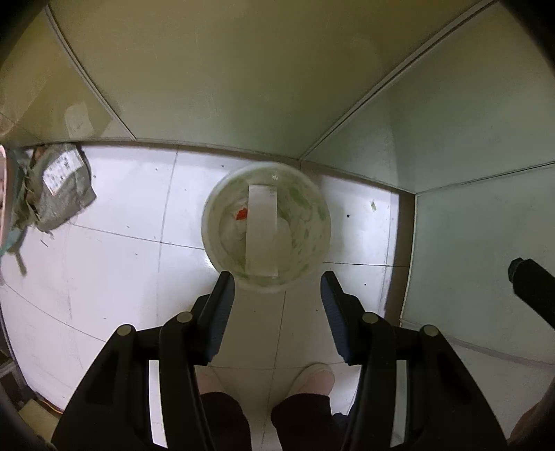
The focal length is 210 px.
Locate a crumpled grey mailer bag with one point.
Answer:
(61,187)

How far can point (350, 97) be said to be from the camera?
0.227m

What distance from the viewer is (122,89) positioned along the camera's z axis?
20.7 cm

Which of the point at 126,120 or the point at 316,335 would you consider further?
the point at 316,335

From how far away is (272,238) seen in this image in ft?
1.132

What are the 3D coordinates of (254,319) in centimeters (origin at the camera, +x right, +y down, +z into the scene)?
(-5.0, 20.2, 41.9)

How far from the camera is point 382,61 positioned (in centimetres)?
15.0

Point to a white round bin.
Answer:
(314,243)

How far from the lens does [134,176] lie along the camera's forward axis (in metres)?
0.377

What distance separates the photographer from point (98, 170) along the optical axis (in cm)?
35.2

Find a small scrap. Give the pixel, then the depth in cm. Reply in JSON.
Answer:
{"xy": [373, 205], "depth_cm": 50.5}

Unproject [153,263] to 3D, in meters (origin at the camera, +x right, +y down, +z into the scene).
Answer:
(-0.256, 0.080, 0.378)

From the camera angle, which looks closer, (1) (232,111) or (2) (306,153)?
(1) (232,111)

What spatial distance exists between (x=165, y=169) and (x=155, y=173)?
25 mm

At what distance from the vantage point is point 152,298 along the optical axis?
37.1cm

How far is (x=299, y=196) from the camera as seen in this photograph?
1.150 feet

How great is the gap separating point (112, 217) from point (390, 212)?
2.225 feet

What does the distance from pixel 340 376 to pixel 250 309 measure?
1.110 ft

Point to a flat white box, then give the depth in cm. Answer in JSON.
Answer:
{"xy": [262, 231], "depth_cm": 34.2}

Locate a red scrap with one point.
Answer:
(242, 213)

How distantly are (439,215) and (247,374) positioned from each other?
0.588 meters

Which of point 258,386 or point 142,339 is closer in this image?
point 142,339
